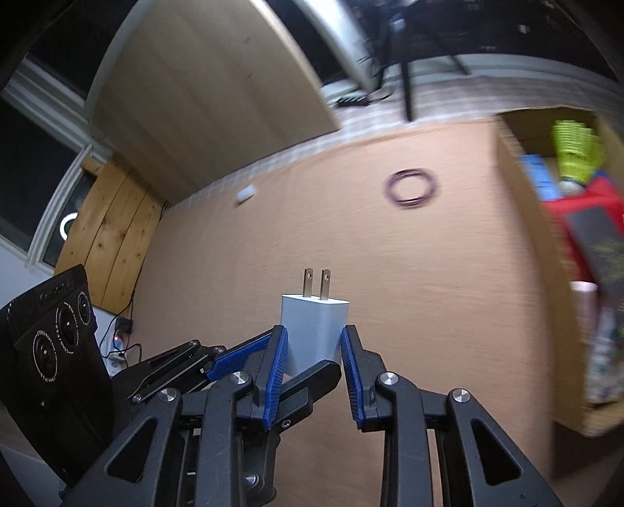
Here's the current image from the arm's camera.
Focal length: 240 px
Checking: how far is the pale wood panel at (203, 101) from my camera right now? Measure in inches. 11.9 in
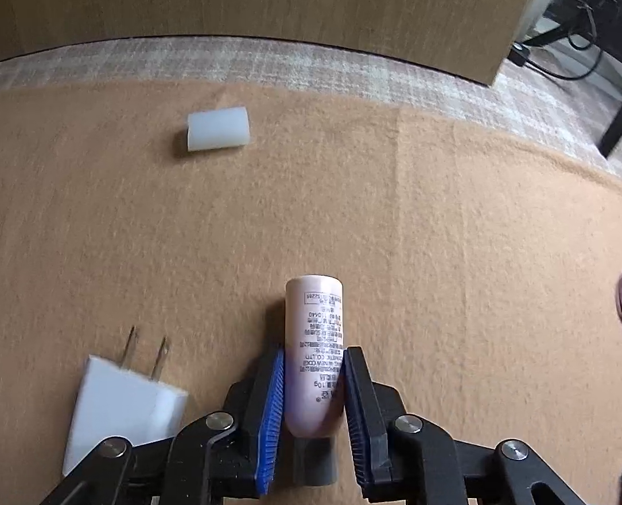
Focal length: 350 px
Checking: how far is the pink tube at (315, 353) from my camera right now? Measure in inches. 4.3 in
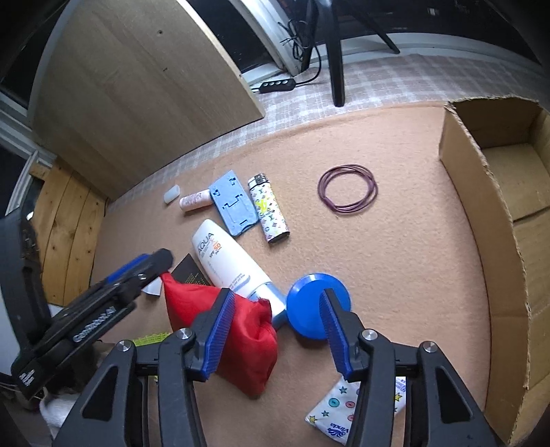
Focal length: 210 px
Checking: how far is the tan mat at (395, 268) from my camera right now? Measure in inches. 5.7 in
